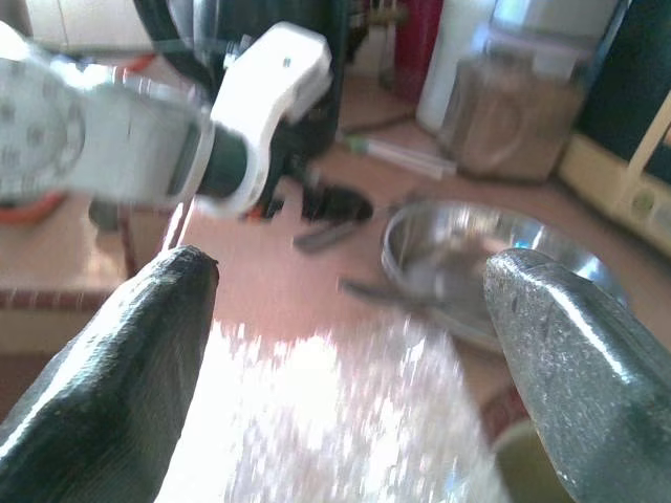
Point x=249, y=316 to point x=217, y=488, how far?
1. 11.6cm
2. 6.3cm
=> 1.
When you look at this picture and think about how far things are from the camera, which would you say is nearer, point x=217, y=488 or point x=420, y=206?
1. point x=420, y=206
2. point x=217, y=488
=> 2.
Check if point x=187, y=18 is closer to camera than point x=303, y=482.
1. Yes
2. No
=> 2.
What's the range from the camera to point x=495, y=99?
1. 142.5cm
2. 77.5cm
3. 42.2cm
=> 3.
I'm wondering how far point x=303, y=482 is from point x=253, y=114.
1. 5.3cm
2. 34.0cm
3. 18.3cm
4. 9.8cm
=> 3.
